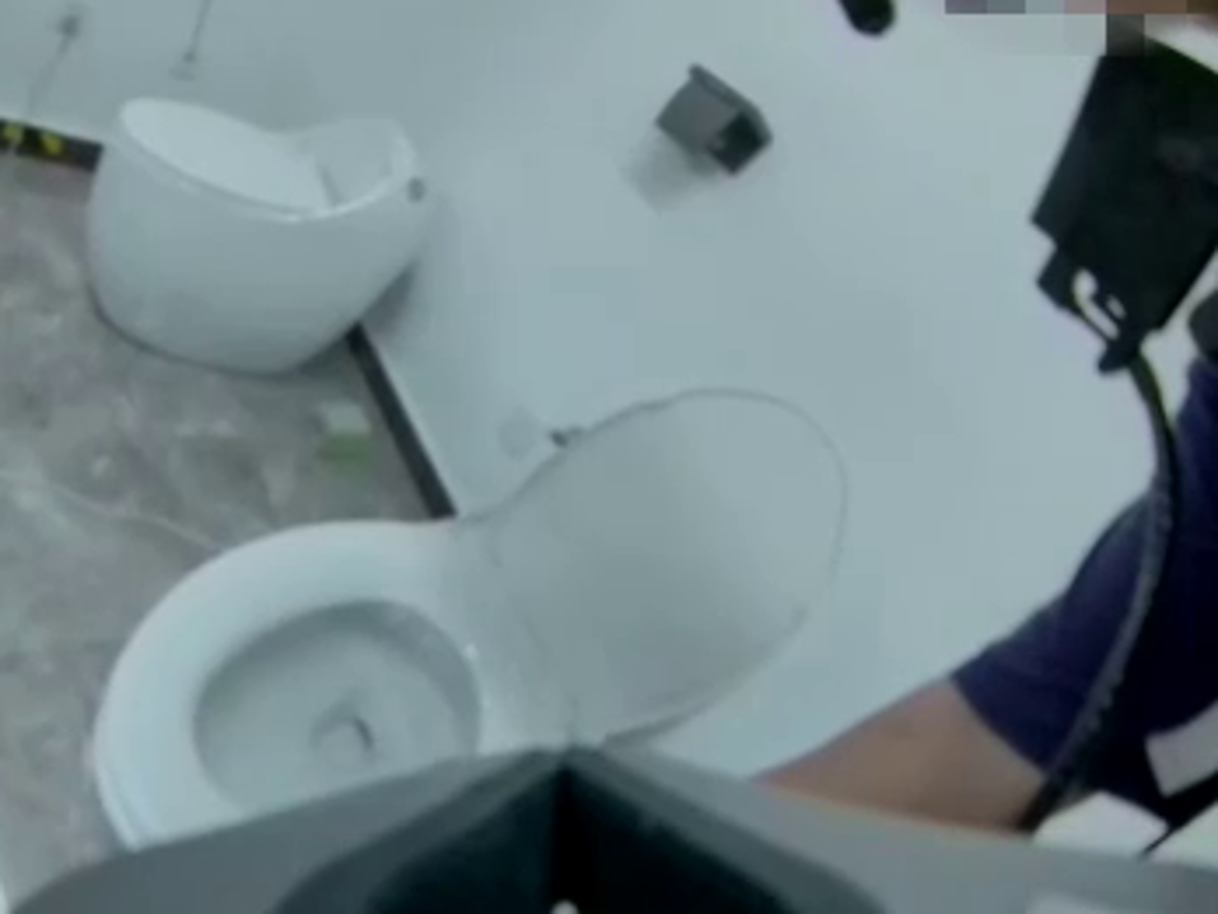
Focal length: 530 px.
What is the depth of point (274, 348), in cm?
108.8
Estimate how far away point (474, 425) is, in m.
1.222
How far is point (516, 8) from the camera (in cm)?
112.1
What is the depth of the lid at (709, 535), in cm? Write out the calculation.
True size ≈ 42.7 cm
Opposite edges: (525, 628), (841, 470)
Apparent size = √((841 - 525)² + (628 - 470)²) = 353 px
Depth = focal length · true size / apparent size = 530 · 42.7 / 353 = 64.1 cm
